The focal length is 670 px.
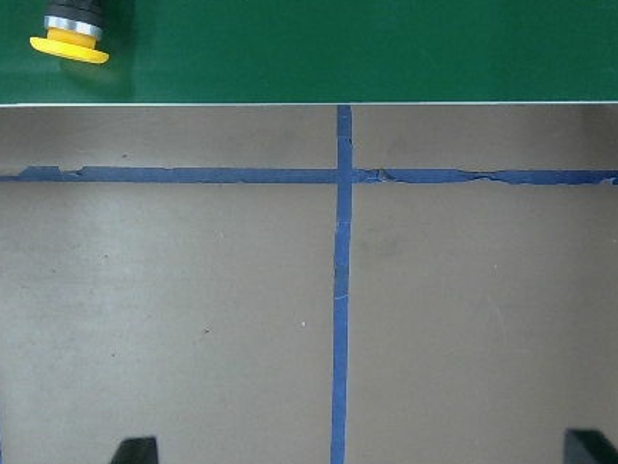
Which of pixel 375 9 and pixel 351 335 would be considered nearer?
pixel 375 9

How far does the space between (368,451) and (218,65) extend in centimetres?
29.4

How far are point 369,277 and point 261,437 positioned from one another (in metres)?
0.140

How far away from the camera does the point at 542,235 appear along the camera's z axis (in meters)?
0.456

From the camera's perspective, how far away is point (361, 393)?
0.476 metres

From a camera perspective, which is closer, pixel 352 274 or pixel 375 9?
pixel 375 9

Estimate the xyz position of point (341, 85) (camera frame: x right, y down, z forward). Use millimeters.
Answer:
(18, -80, 360)

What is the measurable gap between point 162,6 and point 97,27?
3.6 cm

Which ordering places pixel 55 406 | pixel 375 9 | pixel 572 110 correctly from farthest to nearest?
pixel 55 406 > pixel 572 110 > pixel 375 9

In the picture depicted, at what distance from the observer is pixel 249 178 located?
0.445 metres

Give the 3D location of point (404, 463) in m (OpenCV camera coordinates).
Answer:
(0.069, 0.167, 0.487)

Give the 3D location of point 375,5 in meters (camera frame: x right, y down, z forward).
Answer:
(0.036, -0.122, 0.354)

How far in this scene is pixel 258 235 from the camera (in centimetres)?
45.3

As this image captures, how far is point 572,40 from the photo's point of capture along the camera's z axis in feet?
1.177

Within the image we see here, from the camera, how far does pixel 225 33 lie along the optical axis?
1.166 feet

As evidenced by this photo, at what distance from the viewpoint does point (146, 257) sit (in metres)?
0.454

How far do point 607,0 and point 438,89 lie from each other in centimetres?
10.3

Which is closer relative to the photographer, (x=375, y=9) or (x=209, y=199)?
(x=375, y=9)

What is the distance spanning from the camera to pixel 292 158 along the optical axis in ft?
1.452

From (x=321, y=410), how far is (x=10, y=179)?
26.5 centimetres

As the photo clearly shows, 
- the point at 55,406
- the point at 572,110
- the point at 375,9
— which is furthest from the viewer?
the point at 55,406

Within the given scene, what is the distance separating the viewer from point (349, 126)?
0.439 m

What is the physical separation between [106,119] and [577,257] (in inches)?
13.04
